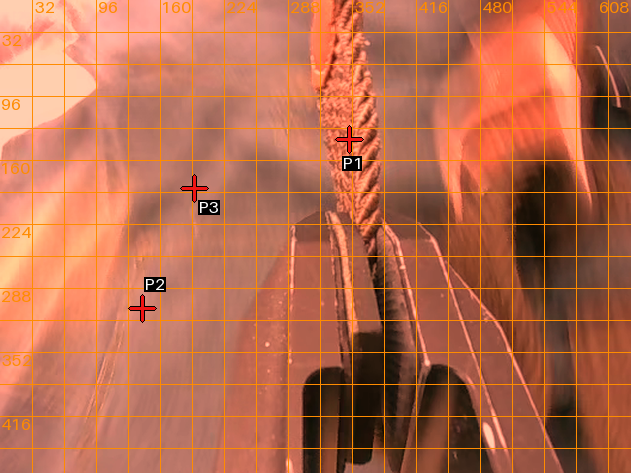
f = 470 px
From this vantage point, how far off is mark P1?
8.7 cm
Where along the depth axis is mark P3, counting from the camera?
21.2 cm
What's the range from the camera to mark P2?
19.8 cm
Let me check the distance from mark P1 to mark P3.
13.9 cm
